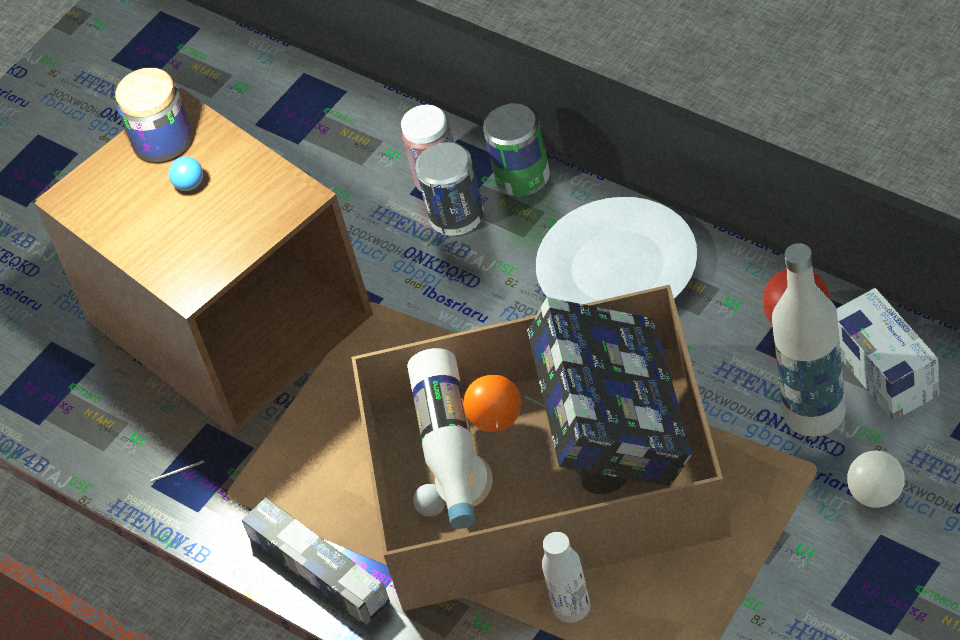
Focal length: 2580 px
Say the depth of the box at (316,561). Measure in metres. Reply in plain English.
Its depth is about 3.1 m.
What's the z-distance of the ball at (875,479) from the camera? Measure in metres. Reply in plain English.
That's 3.0 m.
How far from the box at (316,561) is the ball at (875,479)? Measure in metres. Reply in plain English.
Looks like 0.7 m.
